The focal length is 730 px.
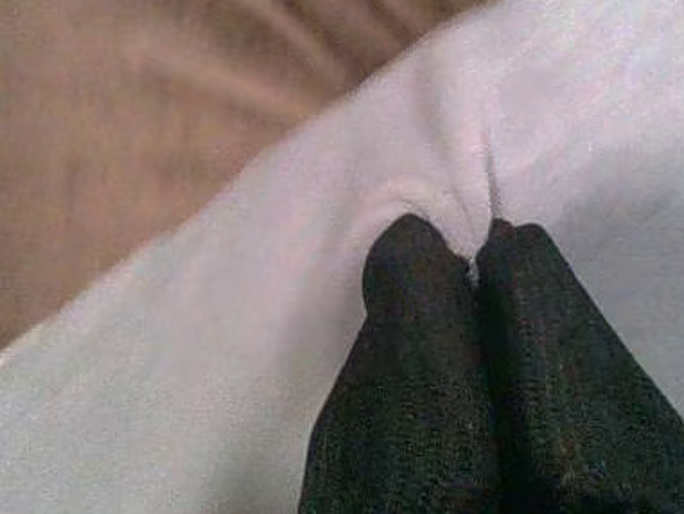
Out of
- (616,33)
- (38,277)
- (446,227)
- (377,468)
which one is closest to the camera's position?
(377,468)

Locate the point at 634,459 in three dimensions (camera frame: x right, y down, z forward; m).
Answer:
(0.024, 0.017, 0.060)

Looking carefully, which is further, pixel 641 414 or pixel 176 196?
pixel 176 196

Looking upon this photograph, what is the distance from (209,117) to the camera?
38.1cm

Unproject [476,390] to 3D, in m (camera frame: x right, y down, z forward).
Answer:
(0.012, 0.012, 0.067)

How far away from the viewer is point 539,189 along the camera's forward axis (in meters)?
0.108

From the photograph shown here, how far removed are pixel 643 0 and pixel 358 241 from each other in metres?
0.069

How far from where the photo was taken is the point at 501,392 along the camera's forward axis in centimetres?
6.9

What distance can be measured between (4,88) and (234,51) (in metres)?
0.116

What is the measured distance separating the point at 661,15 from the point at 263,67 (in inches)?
12.22

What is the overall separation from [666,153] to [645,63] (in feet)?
0.065

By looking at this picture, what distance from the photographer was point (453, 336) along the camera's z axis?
0.072 metres

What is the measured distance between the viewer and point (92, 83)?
1.157 feet

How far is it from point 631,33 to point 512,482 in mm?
87

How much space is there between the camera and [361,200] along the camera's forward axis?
118mm

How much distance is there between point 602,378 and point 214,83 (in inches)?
13.77

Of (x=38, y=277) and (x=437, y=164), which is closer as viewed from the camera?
(x=437, y=164)

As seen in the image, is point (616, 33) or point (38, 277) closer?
point (616, 33)

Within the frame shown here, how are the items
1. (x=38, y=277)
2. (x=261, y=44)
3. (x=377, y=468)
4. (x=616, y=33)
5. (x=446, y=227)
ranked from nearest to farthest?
(x=377, y=468) → (x=446, y=227) → (x=616, y=33) → (x=38, y=277) → (x=261, y=44)

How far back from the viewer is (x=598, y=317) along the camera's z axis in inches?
2.80

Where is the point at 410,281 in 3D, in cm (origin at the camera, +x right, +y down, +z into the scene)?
(0.8, 0.3, 8.0)

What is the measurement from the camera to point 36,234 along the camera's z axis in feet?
1.040

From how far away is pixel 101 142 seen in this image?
1.134 ft
